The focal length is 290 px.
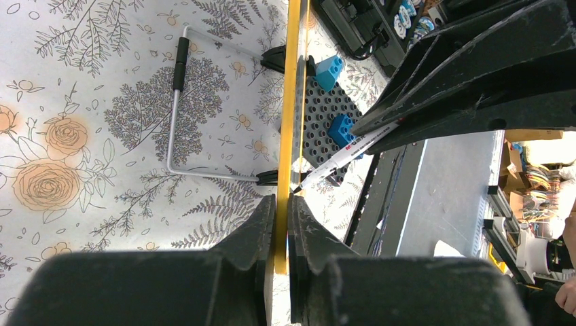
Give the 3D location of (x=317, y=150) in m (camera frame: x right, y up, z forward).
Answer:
(0.038, 0.021, 0.394)

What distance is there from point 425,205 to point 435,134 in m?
0.482

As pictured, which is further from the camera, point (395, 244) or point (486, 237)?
point (486, 237)

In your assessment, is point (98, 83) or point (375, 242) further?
point (375, 242)

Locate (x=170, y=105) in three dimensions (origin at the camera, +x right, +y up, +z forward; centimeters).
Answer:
(-11.7, 5.9, 28.4)

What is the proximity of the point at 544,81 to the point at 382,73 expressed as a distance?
1.369 ft

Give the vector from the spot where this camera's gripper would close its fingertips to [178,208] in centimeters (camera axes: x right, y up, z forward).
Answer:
(-10.5, -2.3, 13.4)

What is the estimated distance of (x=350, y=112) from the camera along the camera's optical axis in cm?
44.3

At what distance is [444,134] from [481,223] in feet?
2.623

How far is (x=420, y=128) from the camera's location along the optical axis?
0.573 feet

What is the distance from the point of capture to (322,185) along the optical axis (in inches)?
16.34

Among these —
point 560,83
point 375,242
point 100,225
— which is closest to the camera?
point 560,83

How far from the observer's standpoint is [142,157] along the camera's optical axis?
0.870 feet

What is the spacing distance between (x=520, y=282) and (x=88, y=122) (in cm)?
122.2

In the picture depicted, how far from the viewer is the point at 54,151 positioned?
225 millimetres

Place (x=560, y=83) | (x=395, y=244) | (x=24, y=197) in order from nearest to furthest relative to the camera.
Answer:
(x=560, y=83)
(x=24, y=197)
(x=395, y=244)

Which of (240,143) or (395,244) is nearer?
(240,143)

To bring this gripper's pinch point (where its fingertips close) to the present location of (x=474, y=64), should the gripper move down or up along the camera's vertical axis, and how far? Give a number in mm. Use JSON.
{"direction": "up", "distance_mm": 68}

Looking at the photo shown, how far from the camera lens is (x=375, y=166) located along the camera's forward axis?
1.640 ft

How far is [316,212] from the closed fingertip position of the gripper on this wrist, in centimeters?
26.0

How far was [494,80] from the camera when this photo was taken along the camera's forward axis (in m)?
0.155

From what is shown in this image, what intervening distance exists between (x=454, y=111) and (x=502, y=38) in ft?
0.144

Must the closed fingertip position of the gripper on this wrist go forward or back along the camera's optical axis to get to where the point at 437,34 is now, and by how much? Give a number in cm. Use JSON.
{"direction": "forward", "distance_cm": 2.7}

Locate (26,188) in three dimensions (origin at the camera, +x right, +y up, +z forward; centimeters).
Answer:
(-19.4, -1.7, 21.3)

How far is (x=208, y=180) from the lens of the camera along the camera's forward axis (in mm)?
305

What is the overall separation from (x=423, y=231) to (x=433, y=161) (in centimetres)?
15.7

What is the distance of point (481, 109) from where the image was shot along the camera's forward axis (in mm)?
150
